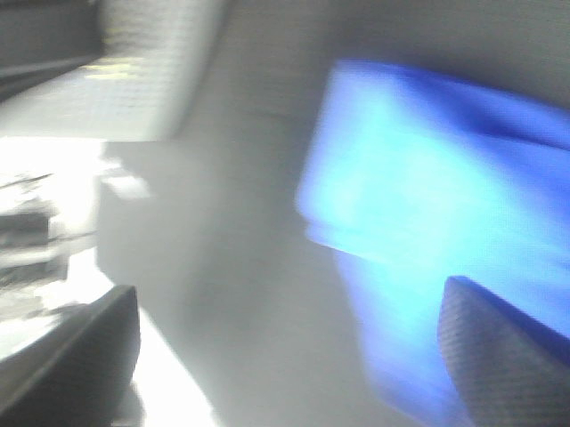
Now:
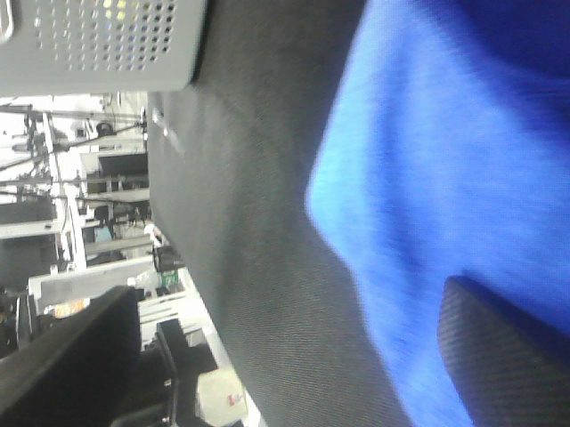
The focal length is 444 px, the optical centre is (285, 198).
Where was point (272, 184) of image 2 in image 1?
[266, 219]
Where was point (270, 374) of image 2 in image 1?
[255, 383]
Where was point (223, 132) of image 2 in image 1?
[215, 180]
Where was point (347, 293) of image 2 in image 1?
[339, 292]
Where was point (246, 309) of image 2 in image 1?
[229, 329]
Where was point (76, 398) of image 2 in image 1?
on the gripper
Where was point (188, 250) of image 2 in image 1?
[156, 289]
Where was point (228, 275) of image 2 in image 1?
[209, 303]
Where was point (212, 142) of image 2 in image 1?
[199, 189]
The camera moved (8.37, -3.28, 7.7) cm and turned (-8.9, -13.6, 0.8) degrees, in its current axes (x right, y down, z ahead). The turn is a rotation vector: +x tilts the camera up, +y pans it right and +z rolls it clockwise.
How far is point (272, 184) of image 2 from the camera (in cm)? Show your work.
In image 1: (266, 219)
Lens distortion: small
Without the rotation = (266, 219) rotated by (8.9, 13.6, -0.8) degrees = (373, 149)
Shift in x = 373 − 272 = 101 px
Pixels from centre = 373 − 285 = 88 px
Depth = (focal length × move right − pixels from centre × move ahead) ÷ shift = (444 × 8.37 − 88 × 7.7) ÷ 101 = (3716.28 − 677.6) ÷ 101 = 3038.68 ÷ 101 = 30.1 cm
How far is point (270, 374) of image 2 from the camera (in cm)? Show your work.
In image 1: (255, 383)
Lens distortion: small
Without the rotation = (255, 383) rotated by (8.9, 13.6, -0.8) degrees = (362, 308)
Shift in x = 362 − 270 = 92 px
Pixels from centre = 362 − 285 = 77 px
Depth = (focal length × move right − pixels from centre × move ahead) ÷ shift = (444 × 8.37 − 77 × 7.7) ÷ 92 = (3716.28 − 592.9) ÷ 92 = 3123.38 ÷ 92 = 33.9 cm
